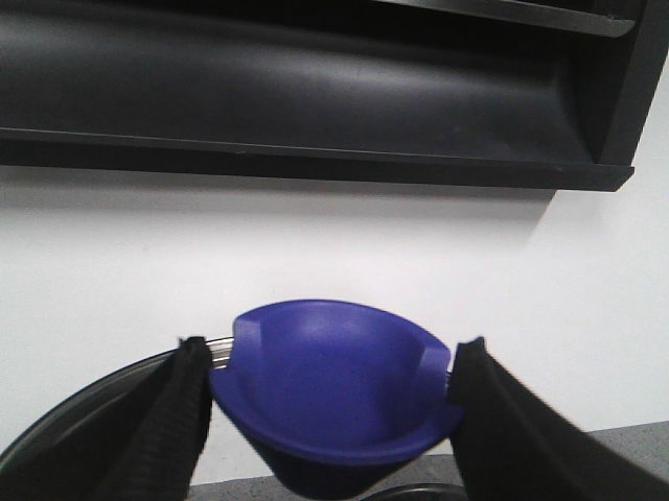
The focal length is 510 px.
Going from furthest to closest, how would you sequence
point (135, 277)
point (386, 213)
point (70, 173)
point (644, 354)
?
point (644, 354)
point (386, 213)
point (135, 277)
point (70, 173)

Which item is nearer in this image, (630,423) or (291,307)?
(291,307)

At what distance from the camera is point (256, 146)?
0.328 metres

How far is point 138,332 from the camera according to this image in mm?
411

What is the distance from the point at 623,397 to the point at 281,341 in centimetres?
59.4

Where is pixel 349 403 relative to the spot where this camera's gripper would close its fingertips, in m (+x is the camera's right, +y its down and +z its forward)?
(0.004, 0.012, 0.017)

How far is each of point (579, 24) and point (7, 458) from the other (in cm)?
45.8

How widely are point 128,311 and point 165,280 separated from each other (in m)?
0.037

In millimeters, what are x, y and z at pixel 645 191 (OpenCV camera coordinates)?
(309, -38, 518)

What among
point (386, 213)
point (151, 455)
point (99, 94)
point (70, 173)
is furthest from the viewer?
point (386, 213)

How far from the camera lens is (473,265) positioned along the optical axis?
486 mm

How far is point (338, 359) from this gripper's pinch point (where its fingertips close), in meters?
0.028

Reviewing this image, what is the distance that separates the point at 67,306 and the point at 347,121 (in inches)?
9.83

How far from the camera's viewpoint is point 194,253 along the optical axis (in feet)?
1.334

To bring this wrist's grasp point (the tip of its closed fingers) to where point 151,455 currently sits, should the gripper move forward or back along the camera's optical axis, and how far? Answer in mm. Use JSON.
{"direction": "back", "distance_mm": 39}

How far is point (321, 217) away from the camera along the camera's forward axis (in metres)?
0.431

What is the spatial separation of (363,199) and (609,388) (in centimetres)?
38.1

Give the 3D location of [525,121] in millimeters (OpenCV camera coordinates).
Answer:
(150, -85, 409)

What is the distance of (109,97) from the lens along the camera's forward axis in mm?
316

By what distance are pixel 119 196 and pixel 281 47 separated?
160 mm

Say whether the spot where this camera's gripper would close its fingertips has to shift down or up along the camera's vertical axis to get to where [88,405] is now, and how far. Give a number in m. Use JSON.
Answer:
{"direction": "down", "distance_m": 0.021}

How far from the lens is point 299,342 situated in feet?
0.474

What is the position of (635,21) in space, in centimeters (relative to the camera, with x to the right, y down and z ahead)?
(21.4, -14.9, 37.0)

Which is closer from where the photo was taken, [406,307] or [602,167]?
[602,167]

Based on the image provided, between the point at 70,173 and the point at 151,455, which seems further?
the point at 70,173

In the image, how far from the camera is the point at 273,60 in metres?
0.353

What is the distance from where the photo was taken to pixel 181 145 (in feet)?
1.034
